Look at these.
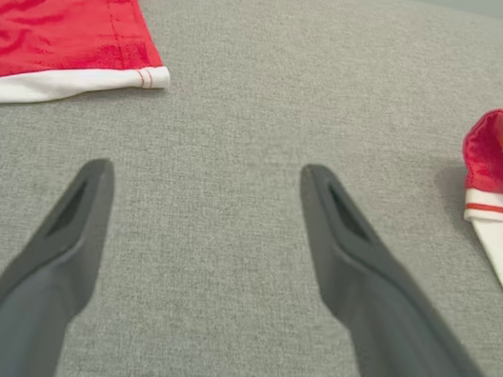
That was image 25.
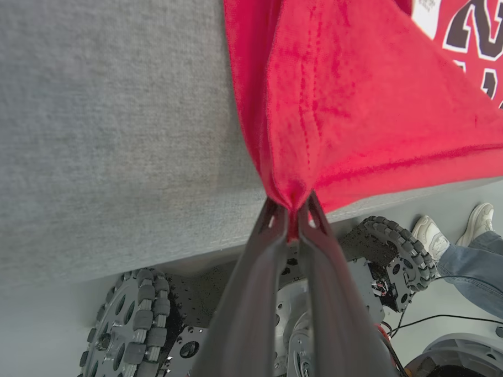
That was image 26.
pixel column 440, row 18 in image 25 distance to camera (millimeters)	487
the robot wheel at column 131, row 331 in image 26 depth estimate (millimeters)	316
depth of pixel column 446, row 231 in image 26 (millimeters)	907
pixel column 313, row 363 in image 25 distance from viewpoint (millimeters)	218
